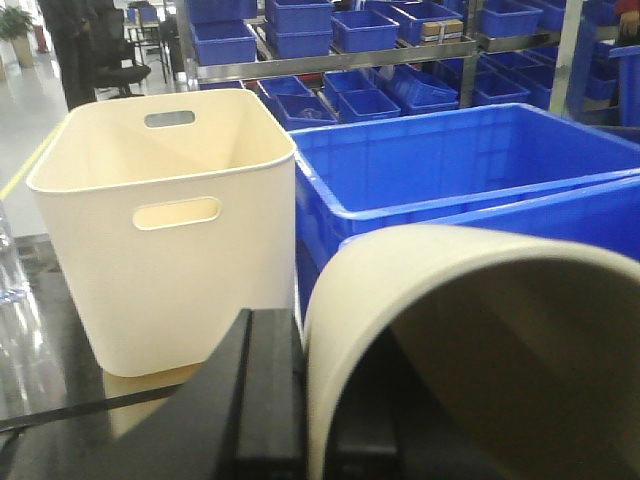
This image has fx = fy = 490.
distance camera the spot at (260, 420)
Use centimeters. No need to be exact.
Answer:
8
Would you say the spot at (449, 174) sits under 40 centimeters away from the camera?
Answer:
No.
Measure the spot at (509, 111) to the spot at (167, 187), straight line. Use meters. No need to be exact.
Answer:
0.63
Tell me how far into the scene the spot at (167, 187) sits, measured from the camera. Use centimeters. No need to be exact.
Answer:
44
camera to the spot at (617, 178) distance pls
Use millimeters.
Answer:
562
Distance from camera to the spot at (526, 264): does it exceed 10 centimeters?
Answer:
Yes.
